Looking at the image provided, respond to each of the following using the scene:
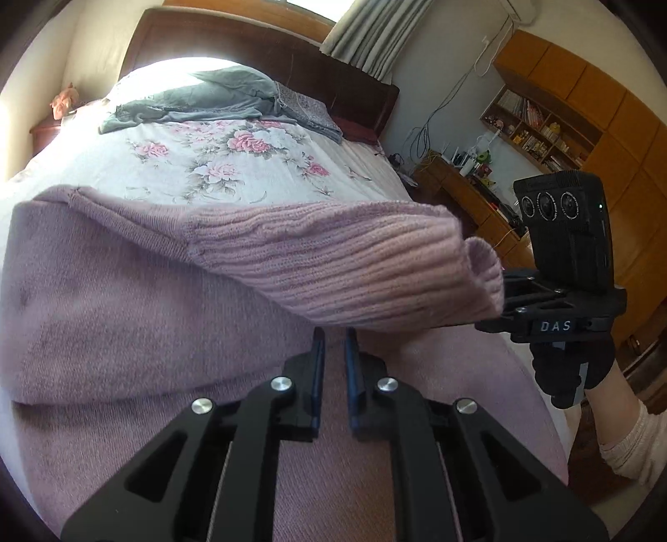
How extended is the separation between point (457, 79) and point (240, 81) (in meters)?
1.852

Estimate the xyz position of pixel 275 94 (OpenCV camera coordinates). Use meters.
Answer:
(-0.255, -0.761, 0.879)

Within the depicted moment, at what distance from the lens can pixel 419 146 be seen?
6.653 ft

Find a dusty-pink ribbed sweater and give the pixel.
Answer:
(333, 267)

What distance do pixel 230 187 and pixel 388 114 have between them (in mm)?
1544

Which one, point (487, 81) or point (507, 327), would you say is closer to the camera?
point (507, 327)

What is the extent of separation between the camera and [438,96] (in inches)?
65.42

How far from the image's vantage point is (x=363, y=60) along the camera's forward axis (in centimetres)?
120.0

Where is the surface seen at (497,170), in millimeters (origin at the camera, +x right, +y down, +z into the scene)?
(1654, -1043, 2063)

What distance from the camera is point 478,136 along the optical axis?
2.106 meters

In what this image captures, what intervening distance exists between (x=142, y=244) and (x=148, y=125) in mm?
771

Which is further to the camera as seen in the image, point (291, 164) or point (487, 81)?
point (487, 81)

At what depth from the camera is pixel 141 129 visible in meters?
0.524

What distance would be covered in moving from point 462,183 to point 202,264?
7.316 ft

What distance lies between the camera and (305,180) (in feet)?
2.295

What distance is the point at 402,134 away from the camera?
1.895m

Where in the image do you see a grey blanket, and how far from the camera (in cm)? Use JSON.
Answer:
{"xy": [200, 100], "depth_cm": 69.9}

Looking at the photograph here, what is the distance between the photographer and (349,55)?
3.752 feet

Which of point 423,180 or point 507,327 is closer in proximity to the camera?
point 507,327
